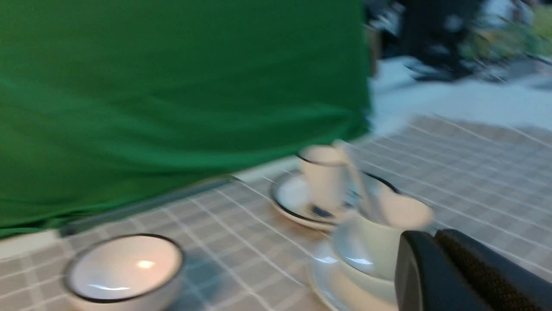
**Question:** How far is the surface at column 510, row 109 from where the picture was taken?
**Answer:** Approximately 1049 millimeters

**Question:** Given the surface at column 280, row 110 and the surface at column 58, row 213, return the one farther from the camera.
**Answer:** The surface at column 280, row 110

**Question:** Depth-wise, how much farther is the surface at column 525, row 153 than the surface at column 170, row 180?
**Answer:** Approximately 116 millimeters

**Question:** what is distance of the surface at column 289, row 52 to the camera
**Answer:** Approximately 753 millimeters

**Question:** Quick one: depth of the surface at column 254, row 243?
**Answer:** Approximately 508 millimeters

